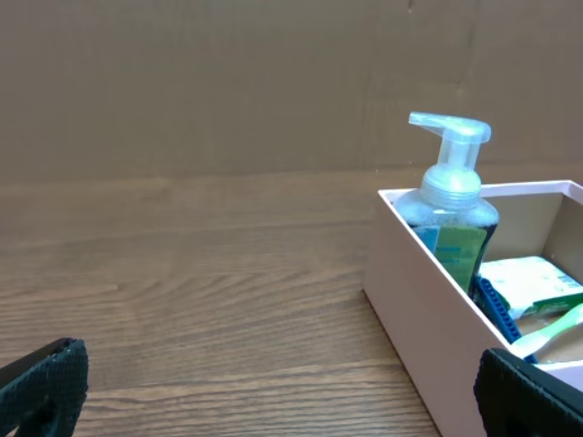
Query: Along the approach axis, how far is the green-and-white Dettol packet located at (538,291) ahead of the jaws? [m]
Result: ~0.216 meters.
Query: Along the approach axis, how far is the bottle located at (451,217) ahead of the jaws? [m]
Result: ~0.204 meters.
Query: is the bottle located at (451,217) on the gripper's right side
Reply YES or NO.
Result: YES.
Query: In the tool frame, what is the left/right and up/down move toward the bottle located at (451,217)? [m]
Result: Right by 0.128 meters / down by 0.062 meters.
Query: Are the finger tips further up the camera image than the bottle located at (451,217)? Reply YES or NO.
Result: NO.
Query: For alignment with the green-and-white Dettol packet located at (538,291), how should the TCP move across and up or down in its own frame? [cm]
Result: Right by 22.2 centimeters / down by 13.7 centimeters.
